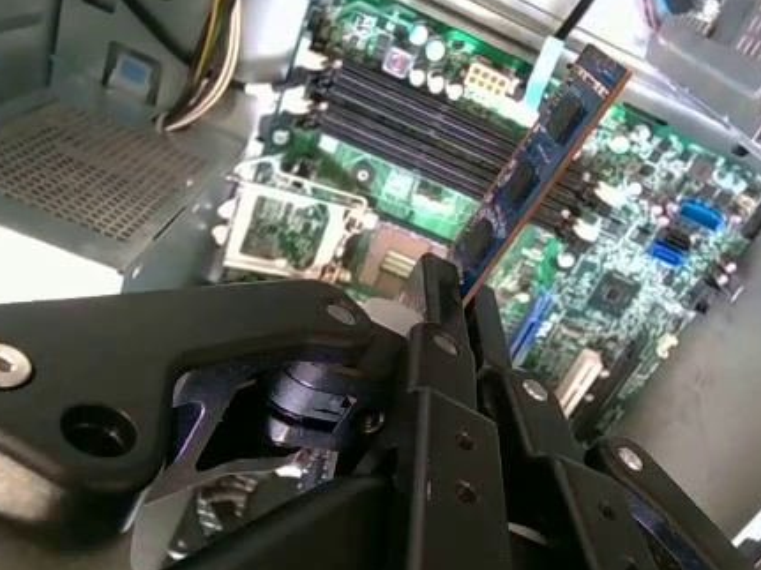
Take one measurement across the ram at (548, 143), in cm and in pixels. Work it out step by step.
True span: about 5.6 cm
Endpoints: (461, 266), (610, 58)
Span in pixels = sqrt((610 - 461)^2 + (266 - 58)^2) = 256 px
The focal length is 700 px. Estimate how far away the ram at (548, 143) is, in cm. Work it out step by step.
Depth = focal length * true span / span in pixels = 700 * 5.6 / 256 = 15.3 cm
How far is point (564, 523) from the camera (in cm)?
8.8
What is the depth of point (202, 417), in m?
0.096
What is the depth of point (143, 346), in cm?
8.4
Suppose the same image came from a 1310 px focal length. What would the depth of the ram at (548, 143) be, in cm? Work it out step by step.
Depth = focal length * true span / span in pixels = 1310 * 5.6 / 256 = 28.7 cm
